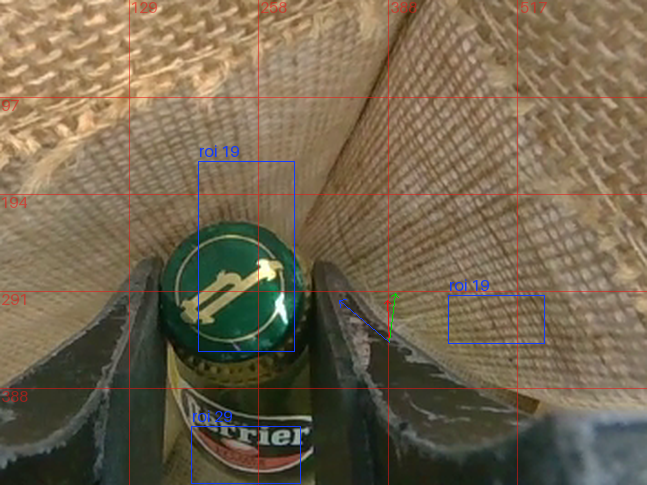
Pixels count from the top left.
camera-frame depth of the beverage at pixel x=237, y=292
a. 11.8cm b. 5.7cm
a
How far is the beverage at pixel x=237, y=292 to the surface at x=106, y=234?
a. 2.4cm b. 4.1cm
a
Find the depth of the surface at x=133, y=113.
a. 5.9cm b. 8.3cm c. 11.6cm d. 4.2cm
b
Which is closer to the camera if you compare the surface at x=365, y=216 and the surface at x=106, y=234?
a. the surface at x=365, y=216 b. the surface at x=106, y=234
b
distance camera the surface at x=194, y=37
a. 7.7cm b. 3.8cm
a
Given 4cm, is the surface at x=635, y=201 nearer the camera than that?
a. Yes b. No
b
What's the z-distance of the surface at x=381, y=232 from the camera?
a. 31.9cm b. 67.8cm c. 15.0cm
c
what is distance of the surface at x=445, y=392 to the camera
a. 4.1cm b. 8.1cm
b
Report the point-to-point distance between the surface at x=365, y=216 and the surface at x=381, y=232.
0.6cm.
